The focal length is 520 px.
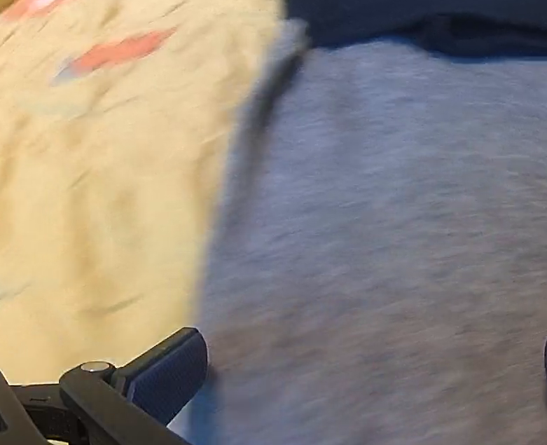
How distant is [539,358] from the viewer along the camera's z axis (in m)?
0.149

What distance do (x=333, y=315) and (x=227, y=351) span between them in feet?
0.122

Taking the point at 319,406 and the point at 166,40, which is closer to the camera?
the point at 319,406

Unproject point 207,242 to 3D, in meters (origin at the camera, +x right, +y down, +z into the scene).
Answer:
(-0.026, 0.008, 0.202)

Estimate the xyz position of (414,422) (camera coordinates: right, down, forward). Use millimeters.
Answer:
(39, 59, 141)

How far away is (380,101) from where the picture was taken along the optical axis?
10.51 inches

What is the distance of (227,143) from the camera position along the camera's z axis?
25.4cm

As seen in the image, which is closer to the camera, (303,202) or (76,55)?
(303,202)

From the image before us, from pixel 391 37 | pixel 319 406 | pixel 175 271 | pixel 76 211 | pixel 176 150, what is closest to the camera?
pixel 319 406

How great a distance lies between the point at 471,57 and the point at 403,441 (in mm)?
252

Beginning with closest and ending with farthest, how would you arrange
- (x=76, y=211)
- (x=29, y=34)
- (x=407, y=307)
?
(x=407, y=307) → (x=76, y=211) → (x=29, y=34)

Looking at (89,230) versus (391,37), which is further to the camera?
(391,37)

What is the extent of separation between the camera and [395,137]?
24.3cm

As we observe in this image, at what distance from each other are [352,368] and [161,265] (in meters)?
0.084

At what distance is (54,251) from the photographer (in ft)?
0.677

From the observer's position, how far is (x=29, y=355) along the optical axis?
17.1 centimetres

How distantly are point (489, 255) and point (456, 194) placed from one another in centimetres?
3.6

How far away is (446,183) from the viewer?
0.707ft

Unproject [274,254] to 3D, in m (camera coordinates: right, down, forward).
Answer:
(0.000, 0.012, 0.195)

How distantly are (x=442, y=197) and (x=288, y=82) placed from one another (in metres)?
0.120

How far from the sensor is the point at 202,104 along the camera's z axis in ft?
0.926

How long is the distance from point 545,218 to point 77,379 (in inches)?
7.20

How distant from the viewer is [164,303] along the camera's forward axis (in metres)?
0.186
